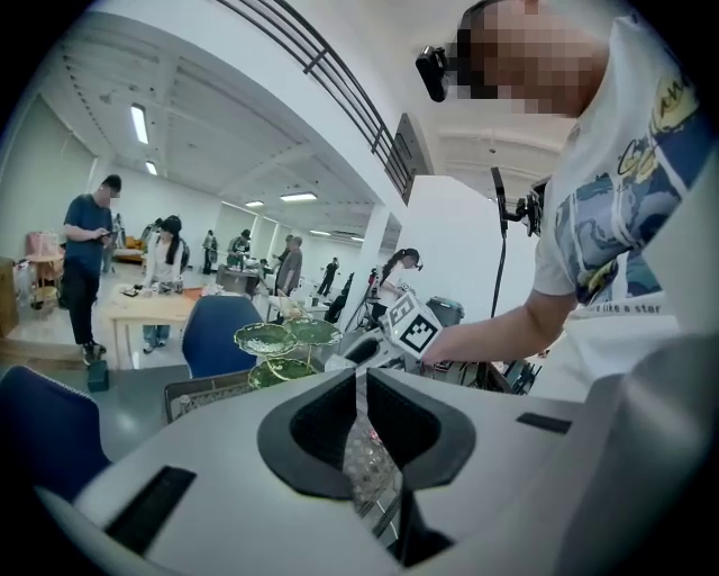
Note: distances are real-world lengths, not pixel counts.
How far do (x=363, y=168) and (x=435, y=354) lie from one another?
249.5cm

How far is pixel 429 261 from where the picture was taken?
3.24 m

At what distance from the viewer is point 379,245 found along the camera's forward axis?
2998 mm

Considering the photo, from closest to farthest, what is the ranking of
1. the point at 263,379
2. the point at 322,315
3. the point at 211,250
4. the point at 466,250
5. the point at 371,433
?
the point at 371,433, the point at 263,379, the point at 322,315, the point at 466,250, the point at 211,250

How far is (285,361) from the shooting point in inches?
24.96

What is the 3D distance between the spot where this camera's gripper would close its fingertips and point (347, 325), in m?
3.02

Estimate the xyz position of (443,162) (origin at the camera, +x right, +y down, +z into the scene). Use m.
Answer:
(2.850, -4.366, 4.885)

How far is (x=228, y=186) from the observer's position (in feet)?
12.10

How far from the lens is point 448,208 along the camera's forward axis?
3.09 m

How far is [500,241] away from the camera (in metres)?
2.56

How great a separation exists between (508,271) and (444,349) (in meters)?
3.30

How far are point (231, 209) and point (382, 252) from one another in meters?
5.50

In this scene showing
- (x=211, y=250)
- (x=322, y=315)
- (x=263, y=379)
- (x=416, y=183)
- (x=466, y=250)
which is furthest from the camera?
(x=211, y=250)

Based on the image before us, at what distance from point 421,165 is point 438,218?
3548mm

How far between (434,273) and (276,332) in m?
3.14

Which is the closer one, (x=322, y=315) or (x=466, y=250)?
(x=322, y=315)

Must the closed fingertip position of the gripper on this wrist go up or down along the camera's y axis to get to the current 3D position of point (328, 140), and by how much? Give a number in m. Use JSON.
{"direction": "up", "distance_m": 1.627}

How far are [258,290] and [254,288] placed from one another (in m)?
0.84

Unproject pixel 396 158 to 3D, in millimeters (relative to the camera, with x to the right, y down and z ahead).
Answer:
(769, -2929, 3307)

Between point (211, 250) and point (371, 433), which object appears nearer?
point (371, 433)

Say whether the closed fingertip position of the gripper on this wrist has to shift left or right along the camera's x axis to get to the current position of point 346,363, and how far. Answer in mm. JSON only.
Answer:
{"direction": "left", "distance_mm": 39}

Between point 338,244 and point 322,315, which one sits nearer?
point 322,315

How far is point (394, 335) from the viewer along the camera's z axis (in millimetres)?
252

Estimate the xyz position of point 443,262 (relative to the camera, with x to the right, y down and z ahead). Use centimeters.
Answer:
(157.1, -45.8, 310.4)

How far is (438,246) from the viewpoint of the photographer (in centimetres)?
317.0

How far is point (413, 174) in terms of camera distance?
3.80m

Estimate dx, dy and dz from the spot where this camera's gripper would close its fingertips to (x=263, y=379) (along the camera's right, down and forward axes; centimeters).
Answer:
(-35.3, 27.3, 39.1)
